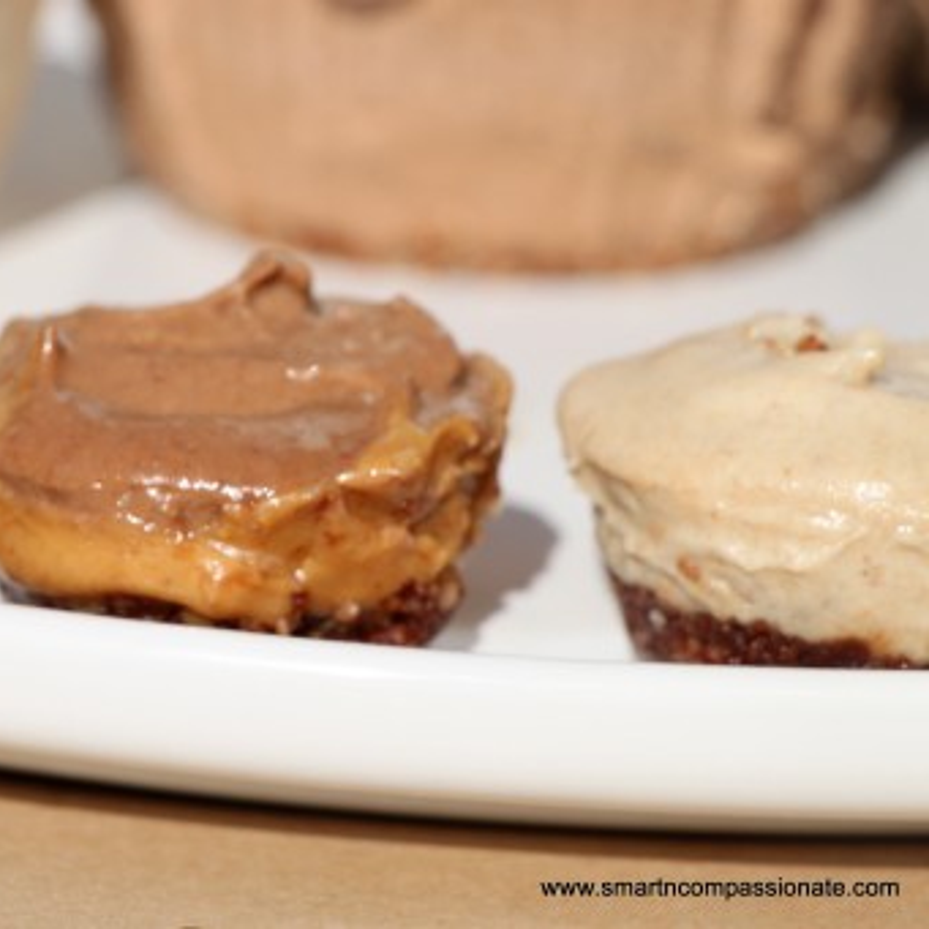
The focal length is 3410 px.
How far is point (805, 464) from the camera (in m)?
0.27
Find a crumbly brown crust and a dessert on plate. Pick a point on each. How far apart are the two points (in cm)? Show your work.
Crumbly brown crust: pixel (355, 627), depth ~ 27.6 cm
Dessert on plate: pixel (227, 461), depth ~ 27.0 cm
Gap in the image plane ~ 1.7 cm
Depth gap = 27.6 - 27.0 = 0.6 cm
Distance = sqrt(gap in the image plane**2 + depth gap**2) = sqrt(1.7**2 + 0.6**2) = 1.8 cm
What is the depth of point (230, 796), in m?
0.27
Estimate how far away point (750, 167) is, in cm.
37.4
